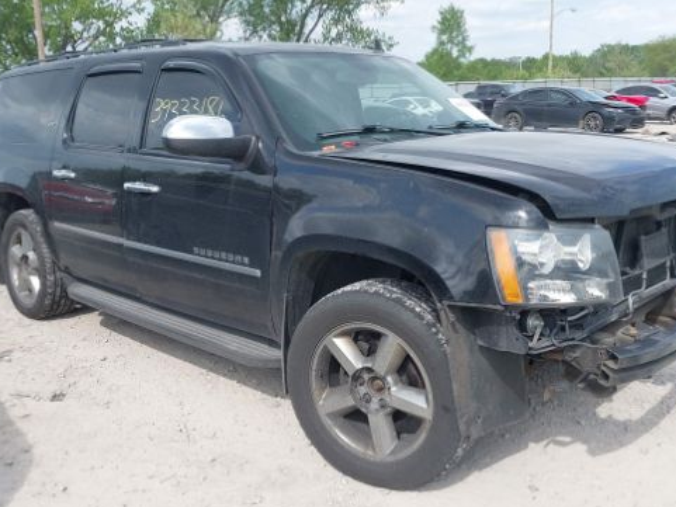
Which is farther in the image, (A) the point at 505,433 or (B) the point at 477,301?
(A) the point at 505,433

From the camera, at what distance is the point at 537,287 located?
272cm

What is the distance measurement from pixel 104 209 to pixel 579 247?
291 centimetres

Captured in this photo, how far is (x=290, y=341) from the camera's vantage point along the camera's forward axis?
138 inches

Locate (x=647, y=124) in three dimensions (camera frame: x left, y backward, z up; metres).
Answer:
(-11.06, -26.42, 4.62)

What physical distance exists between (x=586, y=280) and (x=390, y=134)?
143 cm

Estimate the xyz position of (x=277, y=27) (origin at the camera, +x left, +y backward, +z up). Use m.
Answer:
(4.43, -53.83, 16.58)

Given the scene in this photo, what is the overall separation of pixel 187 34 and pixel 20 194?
36.8 metres

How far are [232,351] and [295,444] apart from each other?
0.55 meters

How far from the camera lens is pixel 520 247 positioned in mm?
2731

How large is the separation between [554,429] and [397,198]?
158cm

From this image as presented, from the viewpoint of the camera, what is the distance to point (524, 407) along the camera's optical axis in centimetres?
302

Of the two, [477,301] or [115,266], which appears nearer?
[477,301]

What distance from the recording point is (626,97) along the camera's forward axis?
26351mm

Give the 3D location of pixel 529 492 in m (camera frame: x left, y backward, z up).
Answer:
(-0.82, -3.22, -1.02)

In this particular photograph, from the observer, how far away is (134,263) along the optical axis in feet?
14.3

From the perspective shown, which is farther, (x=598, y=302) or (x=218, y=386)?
(x=218, y=386)

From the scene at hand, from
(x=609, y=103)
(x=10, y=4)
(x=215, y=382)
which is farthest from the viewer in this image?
(x=10, y=4)

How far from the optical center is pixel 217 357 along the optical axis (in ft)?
15.7

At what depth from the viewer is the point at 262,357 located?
3.63 meters

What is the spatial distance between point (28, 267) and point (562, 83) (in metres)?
47.7

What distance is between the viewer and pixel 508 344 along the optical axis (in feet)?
9.14

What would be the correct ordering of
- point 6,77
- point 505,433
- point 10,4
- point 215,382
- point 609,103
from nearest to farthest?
point 505,433
point 215,382
point 6,77
point 609,103
point 10,4
